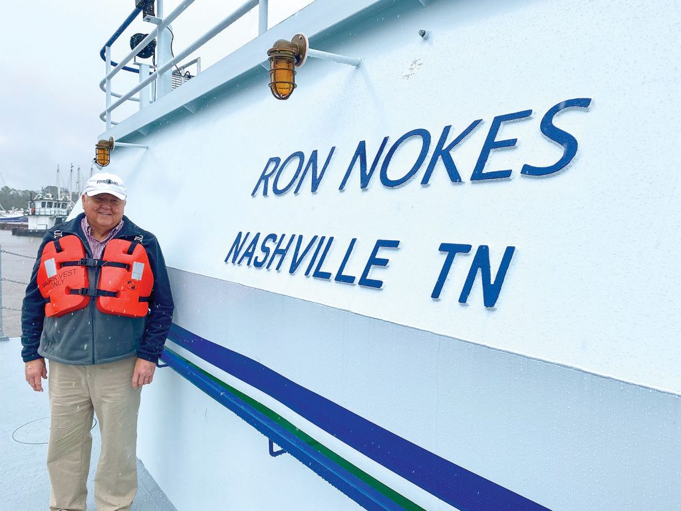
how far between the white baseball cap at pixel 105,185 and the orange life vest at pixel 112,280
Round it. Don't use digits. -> Forty-three centimetres
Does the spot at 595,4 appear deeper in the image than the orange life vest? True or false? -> False
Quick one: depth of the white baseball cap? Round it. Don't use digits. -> Two hundred eighty-one centimetres
